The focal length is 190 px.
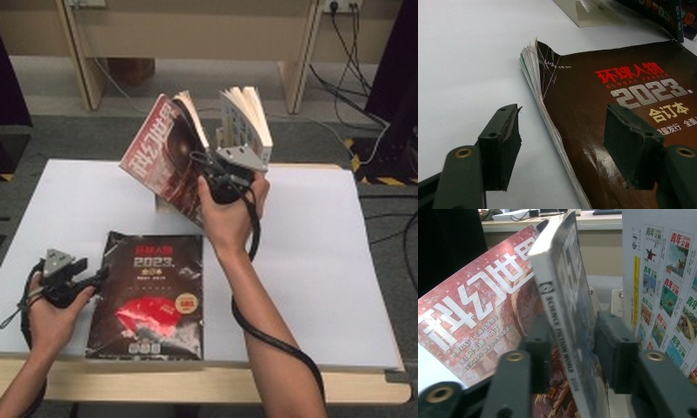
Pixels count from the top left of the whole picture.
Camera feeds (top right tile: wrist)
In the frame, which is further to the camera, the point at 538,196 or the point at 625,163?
the point at 538,196

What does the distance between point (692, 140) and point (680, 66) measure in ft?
0.349

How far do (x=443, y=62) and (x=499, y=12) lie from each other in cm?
12.6

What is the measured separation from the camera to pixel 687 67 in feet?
0.725

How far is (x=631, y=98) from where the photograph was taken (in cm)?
17.1

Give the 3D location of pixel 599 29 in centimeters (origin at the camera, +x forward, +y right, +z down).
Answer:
(26.5, 5.8, -10.3)

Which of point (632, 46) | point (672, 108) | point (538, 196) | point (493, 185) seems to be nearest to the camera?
point (493, 185)

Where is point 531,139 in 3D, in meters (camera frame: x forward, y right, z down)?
(0.133, -0.018, 0.025)

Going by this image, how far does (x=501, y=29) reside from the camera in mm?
227

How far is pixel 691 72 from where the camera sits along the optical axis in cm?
21.4

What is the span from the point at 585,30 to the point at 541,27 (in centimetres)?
6.0

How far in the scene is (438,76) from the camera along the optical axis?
0.159 meters

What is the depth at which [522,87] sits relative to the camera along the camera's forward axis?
16.6 centimetres

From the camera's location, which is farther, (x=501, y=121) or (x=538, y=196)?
(x=538, y=196)

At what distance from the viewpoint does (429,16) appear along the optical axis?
225 millimetres

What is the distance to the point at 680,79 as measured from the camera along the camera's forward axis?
203 millimetres

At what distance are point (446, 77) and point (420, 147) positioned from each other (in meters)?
0.068
